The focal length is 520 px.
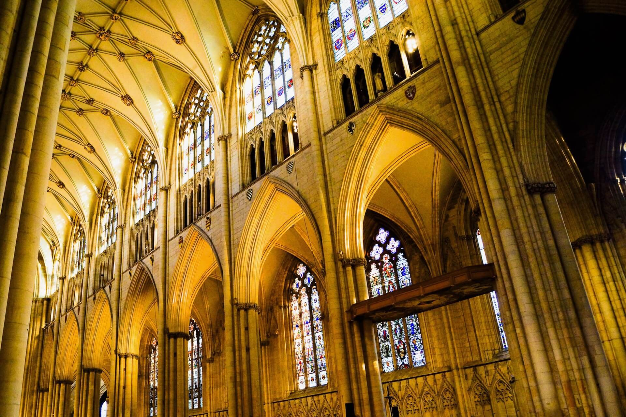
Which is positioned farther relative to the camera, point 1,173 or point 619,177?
point 619,177

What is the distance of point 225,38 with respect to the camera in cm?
1802

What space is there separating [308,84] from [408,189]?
4.57 m

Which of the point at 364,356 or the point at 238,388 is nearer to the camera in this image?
the point at 364,356

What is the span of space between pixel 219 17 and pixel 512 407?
14.9 meters

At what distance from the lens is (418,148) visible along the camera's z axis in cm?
1300

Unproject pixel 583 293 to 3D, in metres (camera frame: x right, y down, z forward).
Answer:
(4.28, 1.35, 8.18)

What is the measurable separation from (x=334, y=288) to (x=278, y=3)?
888cm

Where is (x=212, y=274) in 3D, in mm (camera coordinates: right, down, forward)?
(-4041, 2644, 20719)

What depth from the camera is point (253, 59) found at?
691 inches

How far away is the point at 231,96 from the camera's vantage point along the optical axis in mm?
17922

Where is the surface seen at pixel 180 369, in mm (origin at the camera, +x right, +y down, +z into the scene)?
(-4382, 5307, 17062)

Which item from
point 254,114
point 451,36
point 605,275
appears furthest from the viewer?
point 254,114

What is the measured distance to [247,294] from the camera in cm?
1500

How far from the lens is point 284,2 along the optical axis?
15.2 m

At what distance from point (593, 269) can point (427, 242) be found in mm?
4657

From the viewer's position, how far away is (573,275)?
831cm

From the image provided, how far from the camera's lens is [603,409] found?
24.7ft

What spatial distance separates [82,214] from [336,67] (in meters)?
18.2

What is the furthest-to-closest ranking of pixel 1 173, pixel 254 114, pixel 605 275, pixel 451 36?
pixel 254 114, pixel 605 275, pixel 451 36, pixel 1 173

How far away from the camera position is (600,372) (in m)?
7.73

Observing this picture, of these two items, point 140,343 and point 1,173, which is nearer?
point 1,173

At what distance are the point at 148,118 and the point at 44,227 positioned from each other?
12744 millimetres
